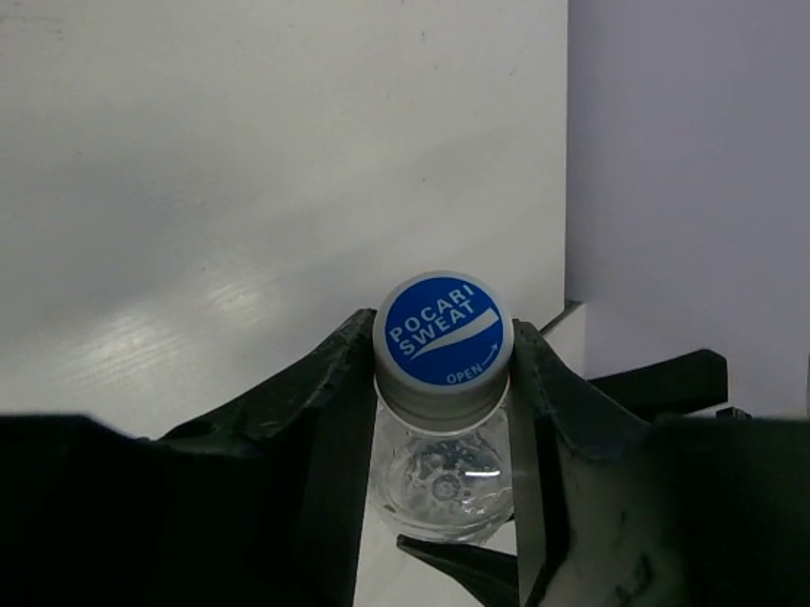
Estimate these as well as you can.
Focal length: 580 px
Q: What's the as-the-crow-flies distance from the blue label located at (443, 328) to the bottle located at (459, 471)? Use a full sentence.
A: The Euclidean distance from the blue label located at (443, 328) to the bottle located at (459, 471) measures 63 millimeters.
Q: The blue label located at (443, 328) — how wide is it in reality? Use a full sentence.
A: Measured across, the blue label located at (443, 328) comes to 26 millimeters.
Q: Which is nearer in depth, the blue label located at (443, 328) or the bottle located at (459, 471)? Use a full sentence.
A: In the comparison between the blue label located at (443, 328) and the bottle located at (459, 471), the closer to the camera is the blue label.
